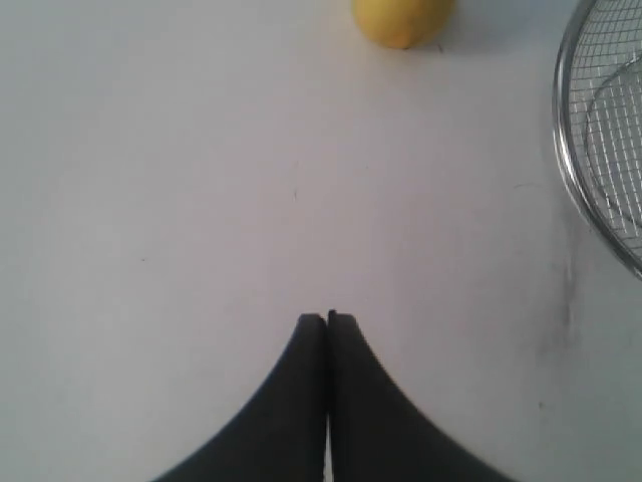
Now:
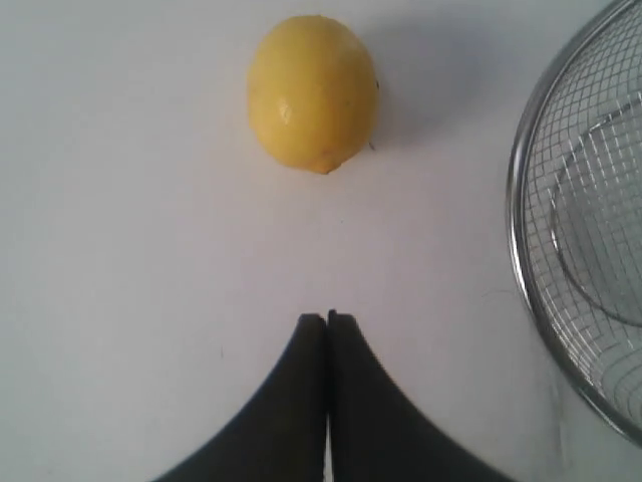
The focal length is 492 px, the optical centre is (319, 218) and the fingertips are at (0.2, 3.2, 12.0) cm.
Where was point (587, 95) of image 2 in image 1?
[627, 28]
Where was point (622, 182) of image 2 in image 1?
out of view
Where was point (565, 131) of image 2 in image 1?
[605, 56]
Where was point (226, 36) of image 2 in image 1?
out of view
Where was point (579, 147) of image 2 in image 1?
[614, 75]
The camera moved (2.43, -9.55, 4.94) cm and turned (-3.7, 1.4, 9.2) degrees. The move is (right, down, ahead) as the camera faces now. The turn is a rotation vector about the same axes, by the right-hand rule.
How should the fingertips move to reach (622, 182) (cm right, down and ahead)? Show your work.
Same point in image 1: out of view, so can't triangulate
Depth by eye ≈ 24.3 cm
Right of the camera ≈ 14.8 cm
Down from the camera ≈ -1.8 cm
Offset = (right, down, depth) − fingertips = (14.8, -1.8, 24.3) − (0.2, 3.2, 12.0) = (14.6, -5.0, 12.3) cm
Is that point where the fingertips would close? no
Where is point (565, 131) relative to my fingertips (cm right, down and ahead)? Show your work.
Same point in image 1: (605, 56)
Lens distortion: small
With the camera's turn undone = (605, 56) rotated by (3.7, -1.4, -9.2) degrees = (564, -21)
Shift in y = -21 − 131 = -152 px
Pixels from centre = -21 − 218 = -239 px
Depth = (focal length × move down − pixels from centre × move ahead) / shift = (492 × (-9.55) − (-239) × 4.94) / (-152) = (-4698.6 − (-1180.66)) / (-152) = -3517.94 / (-152) = 23.1 cm
Right of the camera ≈ 11.4 cm
Down from the camera ≈ -4.1 cm
Offset = (right, down, depth) − fingertips = (11.4, -4.1, 23.1) − (0.2, 3.2, 12.0) = (11.2, -7.3, 11.1) cm
Is that point where the fingertips would close? no
